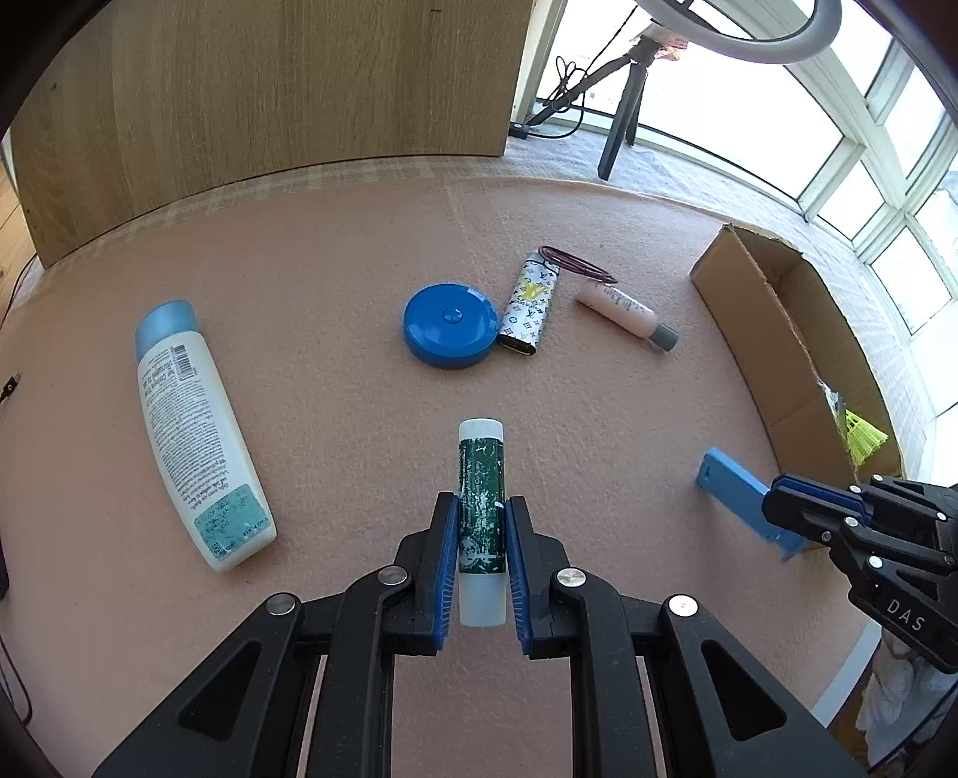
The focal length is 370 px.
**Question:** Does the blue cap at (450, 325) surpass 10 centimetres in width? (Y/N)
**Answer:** N

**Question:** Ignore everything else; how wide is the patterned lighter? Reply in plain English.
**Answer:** 2.2 centimetres

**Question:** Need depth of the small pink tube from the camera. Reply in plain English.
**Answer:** Depth: 21.2 centimetres.

